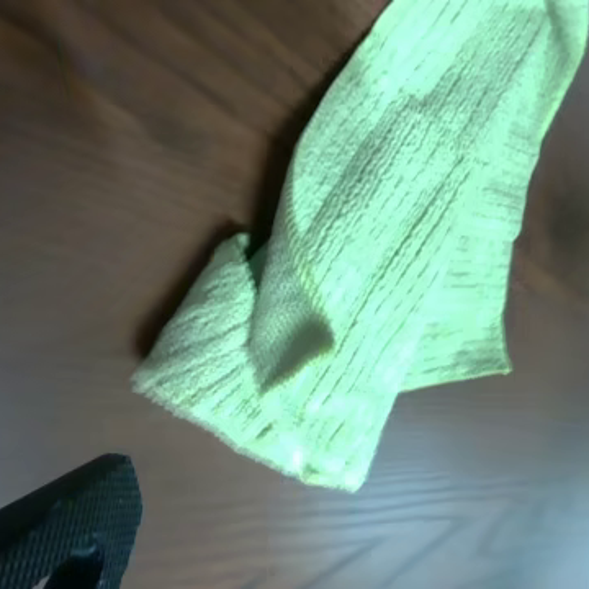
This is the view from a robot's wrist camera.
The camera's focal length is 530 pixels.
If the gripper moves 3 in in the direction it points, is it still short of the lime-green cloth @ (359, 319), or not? yes
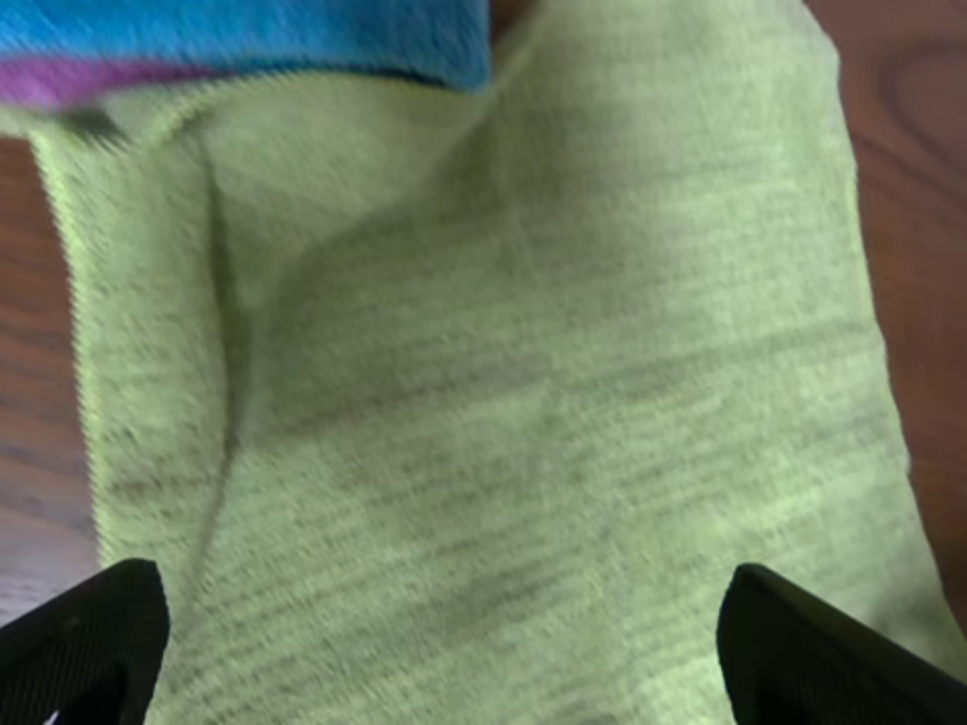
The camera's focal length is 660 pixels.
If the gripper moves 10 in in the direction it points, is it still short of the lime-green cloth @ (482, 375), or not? no
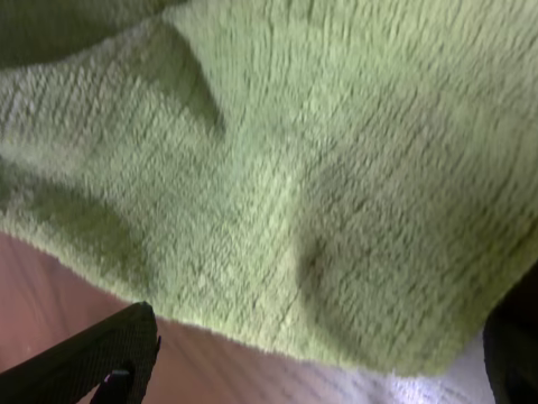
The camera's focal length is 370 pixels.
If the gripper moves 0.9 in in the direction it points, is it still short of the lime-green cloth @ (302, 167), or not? yes
